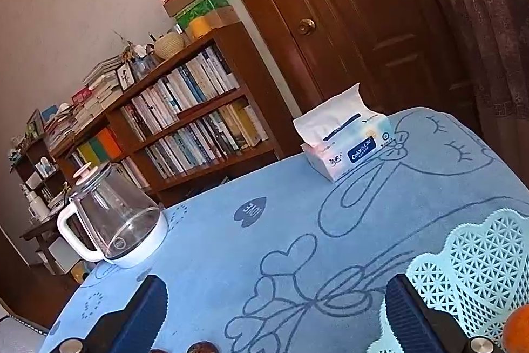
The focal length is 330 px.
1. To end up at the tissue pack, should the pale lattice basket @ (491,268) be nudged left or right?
left
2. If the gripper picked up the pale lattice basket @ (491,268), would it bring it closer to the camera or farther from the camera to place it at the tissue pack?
farther
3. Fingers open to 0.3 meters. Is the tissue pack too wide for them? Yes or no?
no
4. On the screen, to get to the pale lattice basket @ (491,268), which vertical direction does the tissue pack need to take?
down
